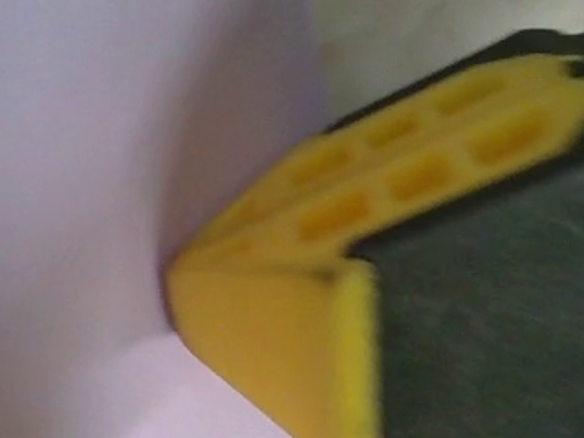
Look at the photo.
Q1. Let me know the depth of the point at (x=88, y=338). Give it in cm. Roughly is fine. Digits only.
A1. 10

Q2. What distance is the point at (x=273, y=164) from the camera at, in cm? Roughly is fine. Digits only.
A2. 13

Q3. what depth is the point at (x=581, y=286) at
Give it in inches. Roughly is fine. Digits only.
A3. 3

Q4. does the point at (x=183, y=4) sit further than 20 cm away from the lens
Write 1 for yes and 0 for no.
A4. 0

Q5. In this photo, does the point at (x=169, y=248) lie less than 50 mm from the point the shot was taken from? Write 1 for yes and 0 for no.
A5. 0

